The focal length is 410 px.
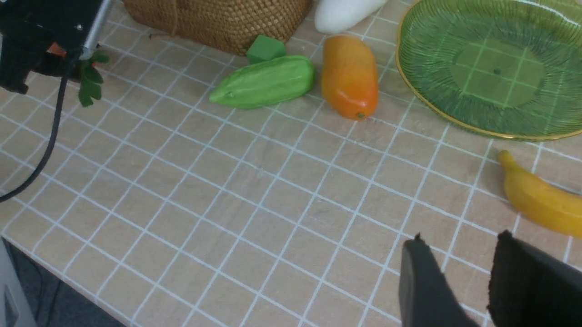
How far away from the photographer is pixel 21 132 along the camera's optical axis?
525 millimetres

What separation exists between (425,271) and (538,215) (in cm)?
36.4

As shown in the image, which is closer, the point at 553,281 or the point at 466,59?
the point at 553,281

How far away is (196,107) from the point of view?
20.59 inches

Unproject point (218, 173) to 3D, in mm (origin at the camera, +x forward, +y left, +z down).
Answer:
(473, 86, 8)

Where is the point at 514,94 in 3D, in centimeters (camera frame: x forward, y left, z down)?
(48.7, -26.0, -8.5)

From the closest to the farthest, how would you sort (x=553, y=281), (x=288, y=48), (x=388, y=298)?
(x=553, y=281) < (x=388, y=298) < (x=288, y=48)

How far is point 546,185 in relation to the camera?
405 mm

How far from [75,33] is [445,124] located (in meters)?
0.386

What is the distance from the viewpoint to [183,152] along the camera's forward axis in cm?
49.1

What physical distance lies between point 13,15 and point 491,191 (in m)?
0.462

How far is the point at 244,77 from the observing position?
477mm

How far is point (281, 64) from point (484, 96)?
243 mm

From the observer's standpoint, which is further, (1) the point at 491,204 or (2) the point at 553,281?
(1) the point at 491,204

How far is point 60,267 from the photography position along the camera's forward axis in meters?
0.434

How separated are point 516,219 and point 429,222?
0.086m

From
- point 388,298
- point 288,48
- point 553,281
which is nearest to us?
point 553,281

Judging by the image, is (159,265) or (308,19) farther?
(308,19)

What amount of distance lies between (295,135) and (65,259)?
0.283 metres

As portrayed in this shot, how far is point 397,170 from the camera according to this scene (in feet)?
1.499

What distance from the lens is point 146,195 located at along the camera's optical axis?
46.7cm

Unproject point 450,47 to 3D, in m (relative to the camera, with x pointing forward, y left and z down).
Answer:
(0.529, -0.201, -0.153)

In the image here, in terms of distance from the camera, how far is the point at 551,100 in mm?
477
